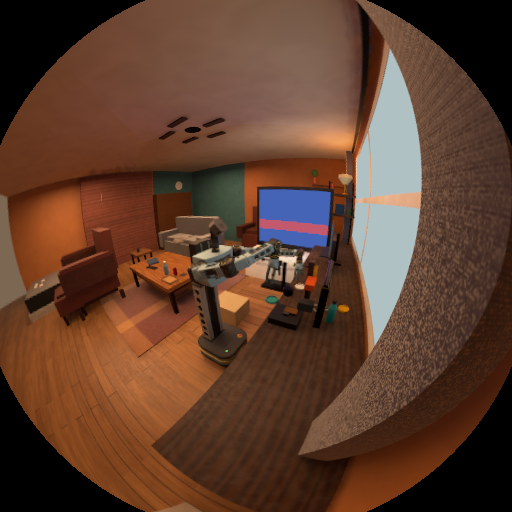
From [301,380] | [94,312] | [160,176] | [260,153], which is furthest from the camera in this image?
[160,176]

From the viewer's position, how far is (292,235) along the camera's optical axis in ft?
9.79

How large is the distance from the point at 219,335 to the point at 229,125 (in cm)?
289.4

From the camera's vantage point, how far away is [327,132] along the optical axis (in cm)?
207.9

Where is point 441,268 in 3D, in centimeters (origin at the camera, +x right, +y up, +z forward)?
(19.2, -1.3, 9.6)

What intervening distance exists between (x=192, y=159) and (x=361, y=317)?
506.7cm

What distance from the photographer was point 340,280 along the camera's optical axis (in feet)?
5.26

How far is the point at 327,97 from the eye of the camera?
1100 millimetres

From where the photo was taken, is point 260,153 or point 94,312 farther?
point 260,153

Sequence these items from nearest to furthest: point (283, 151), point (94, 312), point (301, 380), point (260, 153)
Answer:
point (301, 380), point (94, 312), point (283, 151), point (260, 153)

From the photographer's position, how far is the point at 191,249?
3.970 ft

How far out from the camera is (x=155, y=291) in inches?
106.87

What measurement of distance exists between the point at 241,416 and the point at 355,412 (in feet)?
1.80

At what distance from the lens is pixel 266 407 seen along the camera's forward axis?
1.697 ft

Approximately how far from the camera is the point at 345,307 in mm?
1168

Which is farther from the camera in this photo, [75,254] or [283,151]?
[283,151]

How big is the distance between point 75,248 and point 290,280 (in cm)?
562.3

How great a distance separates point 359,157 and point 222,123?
2134 mm

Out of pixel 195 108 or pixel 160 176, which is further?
pixel 160 176

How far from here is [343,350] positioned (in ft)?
2.58

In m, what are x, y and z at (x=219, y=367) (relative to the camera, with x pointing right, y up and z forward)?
(-0.376, -1.150, 1.441)

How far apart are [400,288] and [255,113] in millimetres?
2415

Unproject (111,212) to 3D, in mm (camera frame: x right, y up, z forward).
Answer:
(-4063, 1223, 3381)
